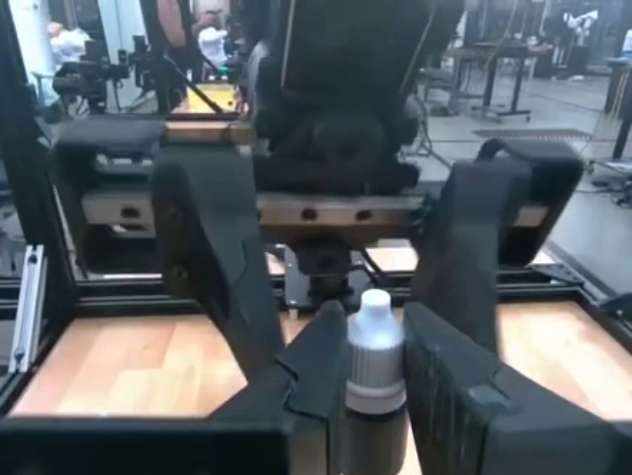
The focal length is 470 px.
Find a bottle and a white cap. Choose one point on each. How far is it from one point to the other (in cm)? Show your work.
Bottle: pixel (375, 428), depth ≈ 10.0 cm
White cap: pixel (375, 395), depth ≈ 9.7 cm
Gap across the image ≈ 0.8 cm
Depth gap = 10.0 − 9.7 = 0.3 cm
Distance = √(gap across the image² + depth gap²) = √(0.8² + 0.3²) = 0.9 cm
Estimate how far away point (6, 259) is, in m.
2.327
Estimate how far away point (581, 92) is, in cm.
493.1
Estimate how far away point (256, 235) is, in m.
0.136
